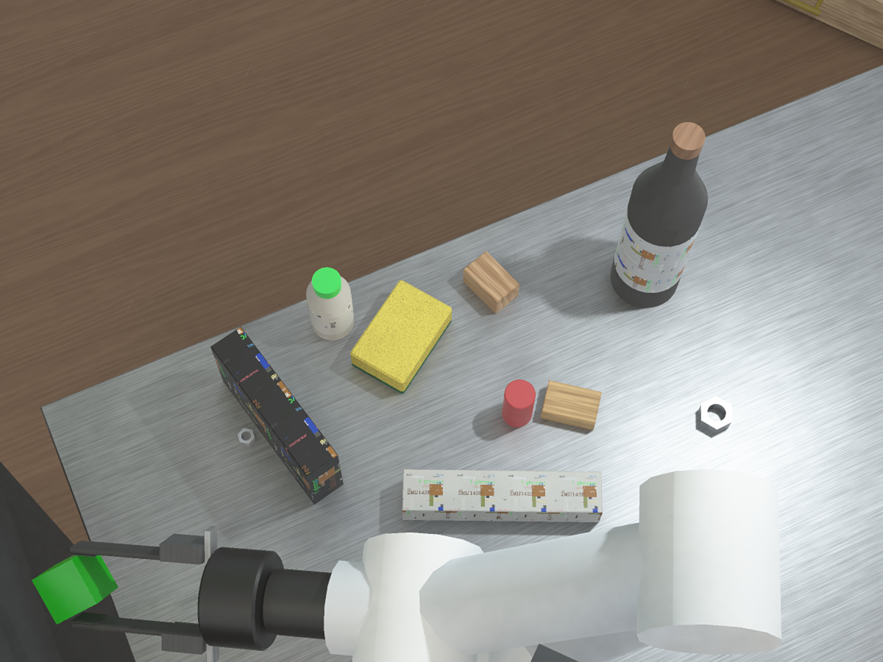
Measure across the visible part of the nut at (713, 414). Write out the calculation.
Real span ≈ 3.7 cm
Endpoints: (699, 406), (730, 424)
Apparent span = √((730 - 699)² + (424 - 406)²) = 36 px
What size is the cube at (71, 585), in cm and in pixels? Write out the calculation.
Real span ≈ 6.0 cm
Endpoints: (44, 601), (107, 566)
Apparent span = √((107 - 44)² + (601 - 566)²) = 72 px
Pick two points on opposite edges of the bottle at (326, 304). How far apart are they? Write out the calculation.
Real span ≈ 4.5 cm
Endpoints: (308, 307), (351, 300)
Apparent span = √((351 - 308)² + (307 - 300)²) = 44 px
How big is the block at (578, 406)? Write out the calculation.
Real span ≈ 5.7 cm
Endpoints: (544, 399), (597, 411)
Apparent span = √((597 - 544)² + (411 - 399)²) = 54 px
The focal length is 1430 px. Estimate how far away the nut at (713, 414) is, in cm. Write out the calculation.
Depth = focal length × real span / apparent span = 1430 × 3.7 / 36 = 147.0 cm
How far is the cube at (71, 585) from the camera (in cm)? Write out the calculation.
Depth = focal length × real span / apparent span = 1430 × 6.0 / 72 = 119.2 cm
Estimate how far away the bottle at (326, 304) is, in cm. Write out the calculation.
Depth = focal length × real span / apparent span = 1430 × 4.5 / 44 = 146.2 cm
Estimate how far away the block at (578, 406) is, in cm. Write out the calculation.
Depth = focal length × real span / apparent span = 1430 × 5.7 / 54 = 150.9 cm
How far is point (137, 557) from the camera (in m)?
1.221
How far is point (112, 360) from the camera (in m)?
2.324
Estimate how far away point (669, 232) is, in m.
1.410
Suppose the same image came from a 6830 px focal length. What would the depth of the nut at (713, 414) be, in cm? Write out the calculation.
Depth = focal length × real span / apparent span = 6830 × 3.7 / 36 = 702.0 cm
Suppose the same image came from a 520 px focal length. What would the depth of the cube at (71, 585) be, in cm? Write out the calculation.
Depth = focal length × real span / apparent span = 520 × 6.0 / 72 = 43.3 cm
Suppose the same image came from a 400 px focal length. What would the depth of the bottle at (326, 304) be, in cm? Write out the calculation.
Depth = focal length × real span / apparent span = 400 × 4.5 / 44 = 40.9 cm
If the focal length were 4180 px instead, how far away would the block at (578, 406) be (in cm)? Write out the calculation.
Depth = focal length × real span / apparent span = 4180 × 5.7 / 54 = 441.2 cm
